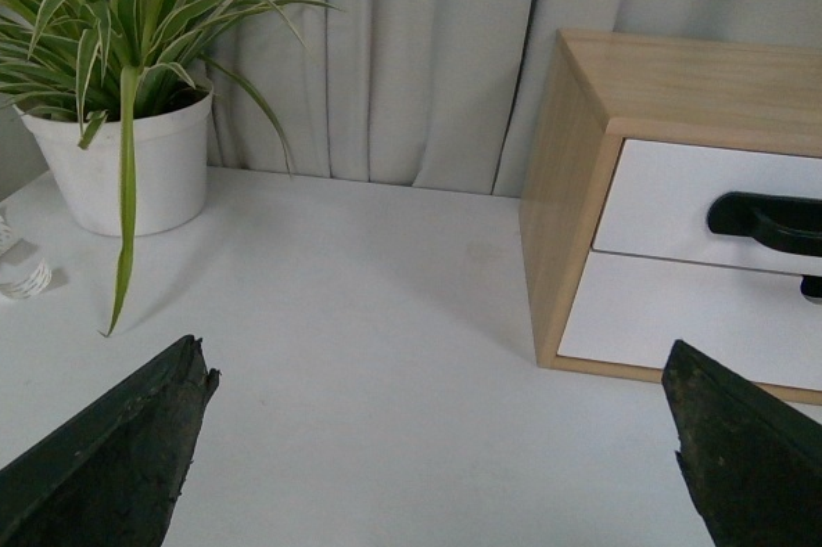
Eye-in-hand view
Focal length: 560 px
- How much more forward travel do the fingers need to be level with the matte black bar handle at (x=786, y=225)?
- Approximately 0.218 m.
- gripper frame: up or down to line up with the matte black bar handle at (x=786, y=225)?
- Down.
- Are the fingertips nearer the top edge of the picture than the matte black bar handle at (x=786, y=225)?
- No.
